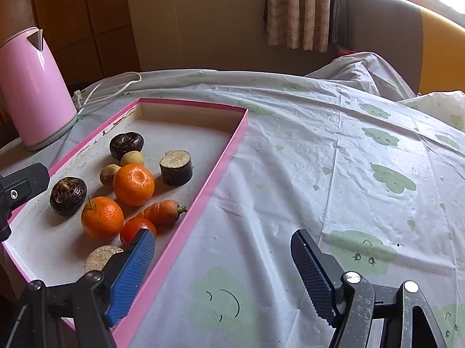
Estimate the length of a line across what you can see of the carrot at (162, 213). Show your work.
True size ≈ 2.0 cm
Edge pixels: (160, 201), (164, 225)
Size in the image = sqrt((164 - 160)^2 + (225 - 201)^2) = 24 px
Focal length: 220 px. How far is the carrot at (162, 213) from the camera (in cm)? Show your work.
Distance from the camera = focal length * true size / size in the image = 220 * 2.0 / 24 = 18.3 cm
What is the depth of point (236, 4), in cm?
102.3
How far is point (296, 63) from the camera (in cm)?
112.3
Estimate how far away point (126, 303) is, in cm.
7.1
